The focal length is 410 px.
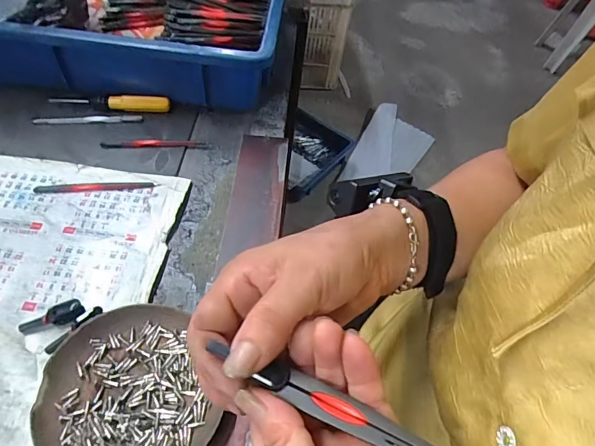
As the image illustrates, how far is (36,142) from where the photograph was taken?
1.349 feet

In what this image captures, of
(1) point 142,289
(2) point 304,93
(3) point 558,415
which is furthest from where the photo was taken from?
(2) point 304,93

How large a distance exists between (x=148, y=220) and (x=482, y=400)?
29.0 centimetres

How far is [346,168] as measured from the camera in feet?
4.512

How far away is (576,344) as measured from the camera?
179mm

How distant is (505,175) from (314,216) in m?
0.929

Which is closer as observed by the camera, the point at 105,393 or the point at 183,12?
the point at 105,393

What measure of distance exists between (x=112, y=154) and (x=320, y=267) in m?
0.301

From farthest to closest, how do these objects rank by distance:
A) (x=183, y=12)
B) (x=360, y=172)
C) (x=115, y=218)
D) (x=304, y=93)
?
(x=304, y=93), (x=360, y=172), (x=183, y=12), (x=115, y=218)

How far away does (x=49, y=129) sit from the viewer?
1.401 feet

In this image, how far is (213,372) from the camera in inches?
7.88

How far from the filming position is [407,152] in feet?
4.843

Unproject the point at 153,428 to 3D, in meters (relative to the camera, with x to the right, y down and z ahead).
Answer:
(-0.091, 0.131, 0.263)

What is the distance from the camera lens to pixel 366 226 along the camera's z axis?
239mm

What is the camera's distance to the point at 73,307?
0.304 m

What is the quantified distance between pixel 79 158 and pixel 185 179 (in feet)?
0.363

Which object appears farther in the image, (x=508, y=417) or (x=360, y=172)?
(x=360, y=172)

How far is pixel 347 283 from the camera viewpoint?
0.217 meters

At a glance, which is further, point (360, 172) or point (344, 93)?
point (344, 93)

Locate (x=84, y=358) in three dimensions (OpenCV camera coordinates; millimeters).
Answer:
(-145, 93, 283)

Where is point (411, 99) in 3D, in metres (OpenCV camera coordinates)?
(0.435, -0.474, 1.584)

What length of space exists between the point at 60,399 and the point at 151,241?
13.4 cm

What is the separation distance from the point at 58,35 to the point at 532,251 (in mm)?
446
